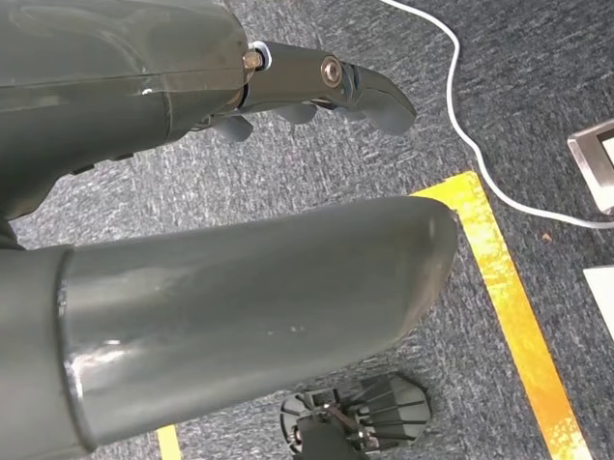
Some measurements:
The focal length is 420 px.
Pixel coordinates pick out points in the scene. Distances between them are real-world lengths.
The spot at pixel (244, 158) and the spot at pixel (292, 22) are 33.4 centimetres apart.
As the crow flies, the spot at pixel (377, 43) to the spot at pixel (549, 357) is 65.7 centimetres.
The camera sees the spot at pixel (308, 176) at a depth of 88.7 centimetres.
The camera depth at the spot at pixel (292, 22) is 96.7 centimetres.
